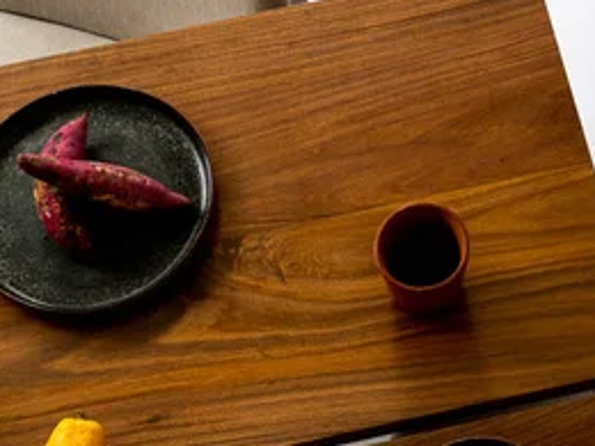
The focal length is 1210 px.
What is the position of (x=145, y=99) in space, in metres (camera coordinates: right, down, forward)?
(-0.15, -0.12, 1.20)

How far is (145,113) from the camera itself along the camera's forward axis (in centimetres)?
120

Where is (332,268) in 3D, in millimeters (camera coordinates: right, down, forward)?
(33, 41, 1111)

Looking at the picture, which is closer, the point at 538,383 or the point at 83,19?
the point at 538,383

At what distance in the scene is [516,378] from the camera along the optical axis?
3.42ft

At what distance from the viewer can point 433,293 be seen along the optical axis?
1.02m

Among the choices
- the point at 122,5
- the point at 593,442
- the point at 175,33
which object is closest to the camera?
the point at 593,442

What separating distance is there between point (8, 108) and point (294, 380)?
0.41m

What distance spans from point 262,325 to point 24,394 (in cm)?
22

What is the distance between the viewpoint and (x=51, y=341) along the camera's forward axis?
3.69ft

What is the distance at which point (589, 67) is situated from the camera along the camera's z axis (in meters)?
1.99

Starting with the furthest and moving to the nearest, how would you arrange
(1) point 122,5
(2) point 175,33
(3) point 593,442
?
1. (1) point 122,5
2. (2) point 175,33
3. (3) point 593,442

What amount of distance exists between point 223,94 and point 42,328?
0.92ft

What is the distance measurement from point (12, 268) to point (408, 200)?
0.37m

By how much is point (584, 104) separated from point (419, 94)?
875 mm

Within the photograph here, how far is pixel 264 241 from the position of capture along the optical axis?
3.72ft

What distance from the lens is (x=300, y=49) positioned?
121cm

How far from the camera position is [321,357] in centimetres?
107

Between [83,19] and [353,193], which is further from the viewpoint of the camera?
[83,19]

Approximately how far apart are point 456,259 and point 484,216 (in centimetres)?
8

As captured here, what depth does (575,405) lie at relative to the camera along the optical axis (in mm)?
1026

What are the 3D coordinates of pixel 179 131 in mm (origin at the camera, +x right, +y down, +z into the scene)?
(-113, -89, 1188)

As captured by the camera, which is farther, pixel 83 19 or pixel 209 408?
pixel 83 19
